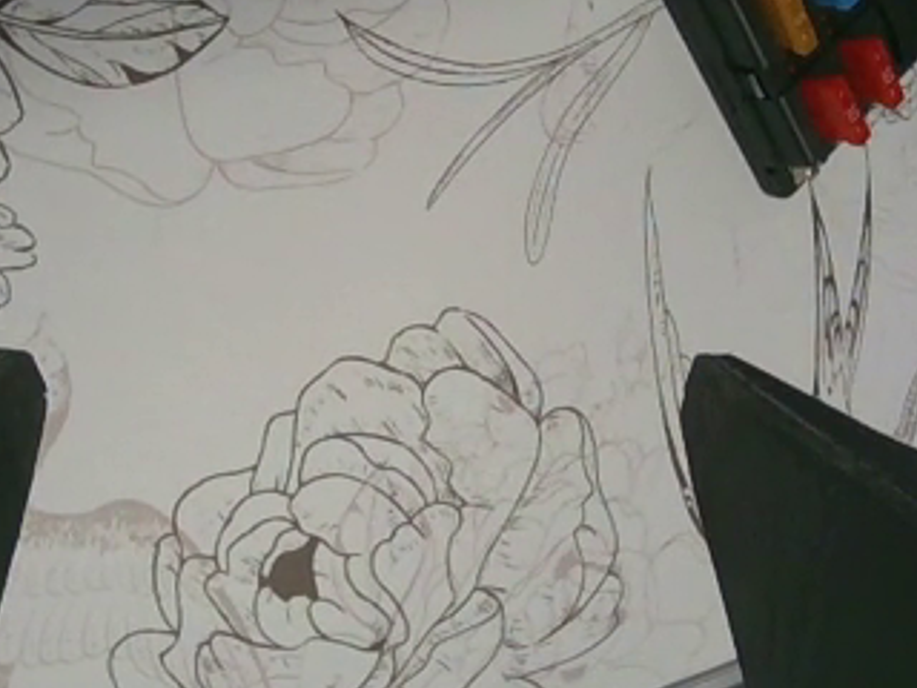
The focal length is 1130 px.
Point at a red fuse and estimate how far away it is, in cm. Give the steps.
Location: (872, 75)
Edges: (860, 38), (882, 104)
Size in the image = √((882 - 860)² + (104 - 38)²) = 70 px
Actual size ≈ 1.7 cm
Depth = focal length × actual size / size in the image = 1130 × 1.7 / 70 = 27.4 cm
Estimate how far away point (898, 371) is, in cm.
34.6
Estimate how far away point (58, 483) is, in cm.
22.9
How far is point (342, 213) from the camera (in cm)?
24.5
